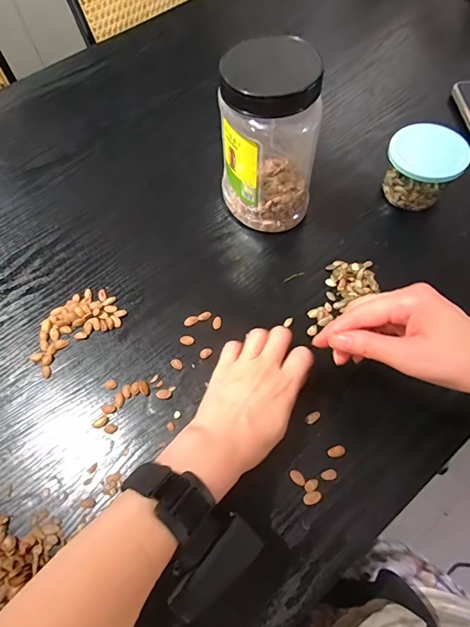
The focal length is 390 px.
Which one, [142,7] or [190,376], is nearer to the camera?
[190,376]

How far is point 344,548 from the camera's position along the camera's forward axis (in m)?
0.309

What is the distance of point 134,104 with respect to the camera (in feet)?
1.866

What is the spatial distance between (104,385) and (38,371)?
7.3 cm

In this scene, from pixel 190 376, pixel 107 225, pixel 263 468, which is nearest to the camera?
pixel 263 468

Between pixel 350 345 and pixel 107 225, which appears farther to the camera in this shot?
pixel 107 225

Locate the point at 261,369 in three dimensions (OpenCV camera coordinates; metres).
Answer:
(0.023, 0.048, 0.334)

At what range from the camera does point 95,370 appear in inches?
15.24

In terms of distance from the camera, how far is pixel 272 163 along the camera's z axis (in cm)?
48.4

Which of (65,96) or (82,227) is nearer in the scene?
(82,227)

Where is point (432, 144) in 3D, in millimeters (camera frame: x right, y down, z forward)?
(215, -184, 440)

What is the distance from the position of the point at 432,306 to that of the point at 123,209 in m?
0.368

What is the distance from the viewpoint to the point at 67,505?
32.8cm

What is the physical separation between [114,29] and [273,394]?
759mm

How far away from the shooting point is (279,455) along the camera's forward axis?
13.29 inches

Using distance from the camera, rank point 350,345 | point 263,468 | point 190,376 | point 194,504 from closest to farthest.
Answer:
point 194,504
point 350,345
point 263,468
point 190,376

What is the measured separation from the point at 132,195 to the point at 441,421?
421mm

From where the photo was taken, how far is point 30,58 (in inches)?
63.38

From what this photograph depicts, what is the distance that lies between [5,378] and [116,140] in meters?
0.343

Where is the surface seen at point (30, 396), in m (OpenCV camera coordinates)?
(-0.202, 0.083, 0.376)

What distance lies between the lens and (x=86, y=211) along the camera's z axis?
487 millimetres

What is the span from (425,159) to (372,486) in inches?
13.24

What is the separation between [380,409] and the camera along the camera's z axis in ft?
1.167
